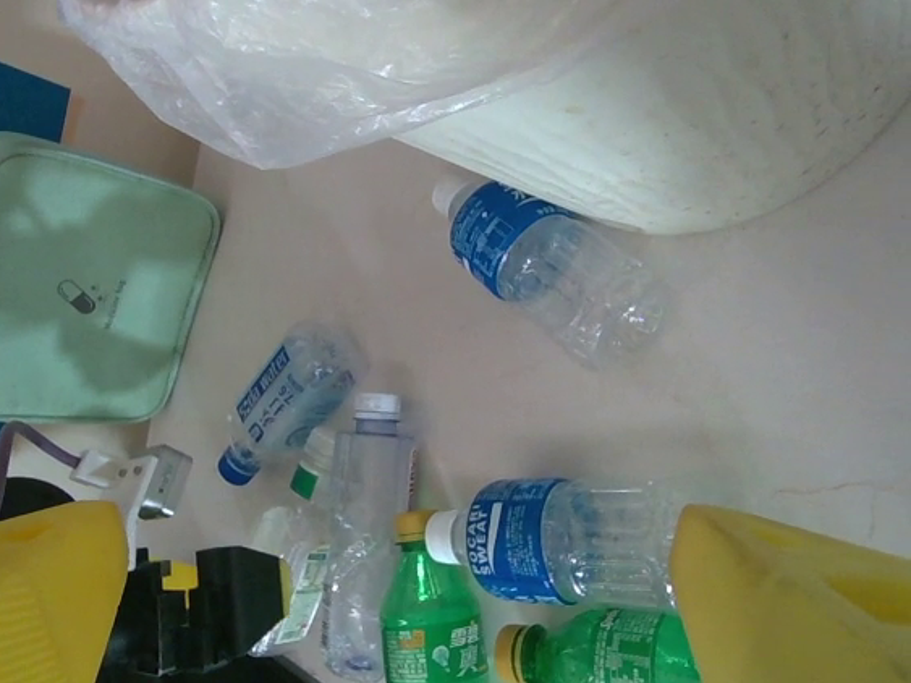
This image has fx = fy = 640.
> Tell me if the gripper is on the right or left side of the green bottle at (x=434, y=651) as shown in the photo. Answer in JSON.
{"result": "left"}
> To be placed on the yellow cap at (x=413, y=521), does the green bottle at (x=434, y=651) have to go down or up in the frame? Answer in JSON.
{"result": "up"}
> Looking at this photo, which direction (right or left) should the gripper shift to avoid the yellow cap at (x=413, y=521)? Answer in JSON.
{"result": "left"}
